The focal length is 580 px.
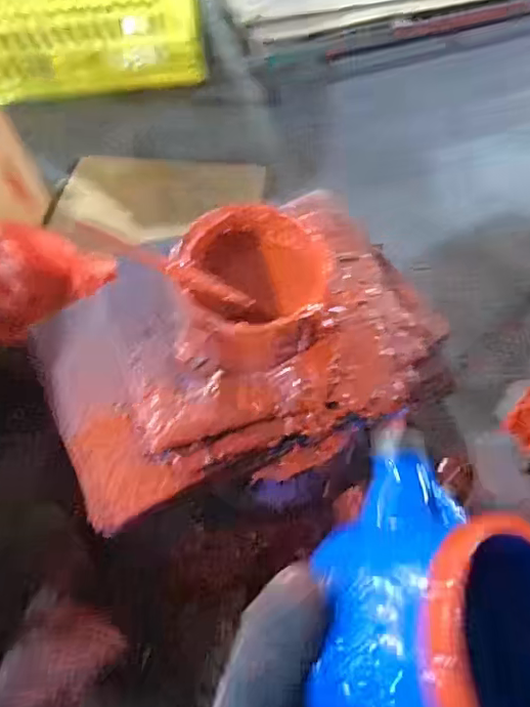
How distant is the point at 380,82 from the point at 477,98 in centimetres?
22.3

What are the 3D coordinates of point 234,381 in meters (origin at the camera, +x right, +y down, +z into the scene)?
(-0.029, 0.026, 0.558)

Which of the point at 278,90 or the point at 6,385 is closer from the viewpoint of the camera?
the point at 6,385

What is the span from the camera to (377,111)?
4.170 feet

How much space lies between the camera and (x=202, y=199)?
49.67 inches

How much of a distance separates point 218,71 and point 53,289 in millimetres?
799

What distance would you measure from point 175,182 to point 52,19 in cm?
41.9

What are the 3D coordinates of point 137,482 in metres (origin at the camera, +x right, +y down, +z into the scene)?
(-0.119, 0.119, 0.550)

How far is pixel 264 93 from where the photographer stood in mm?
1193

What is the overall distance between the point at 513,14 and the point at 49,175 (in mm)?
1055

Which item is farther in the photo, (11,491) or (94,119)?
(94,119)

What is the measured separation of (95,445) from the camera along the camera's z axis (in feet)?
1.881

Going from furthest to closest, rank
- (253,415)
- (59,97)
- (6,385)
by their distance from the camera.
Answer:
1. (59,97)
2. (6,385)
3. (253,415)

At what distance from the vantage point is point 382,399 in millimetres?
547

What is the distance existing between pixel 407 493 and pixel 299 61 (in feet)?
3.813

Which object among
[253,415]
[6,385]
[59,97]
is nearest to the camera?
[253,415]

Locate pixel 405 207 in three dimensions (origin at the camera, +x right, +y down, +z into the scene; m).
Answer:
(0.322, -0.334, 1.300)

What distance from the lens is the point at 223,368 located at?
55.5 centimetres

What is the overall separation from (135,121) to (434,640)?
4.125 feet

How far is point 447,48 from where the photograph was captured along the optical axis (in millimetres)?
1236

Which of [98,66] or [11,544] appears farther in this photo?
[98,66]

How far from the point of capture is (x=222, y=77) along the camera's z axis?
1.271 m

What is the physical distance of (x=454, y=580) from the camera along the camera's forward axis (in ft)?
0.597
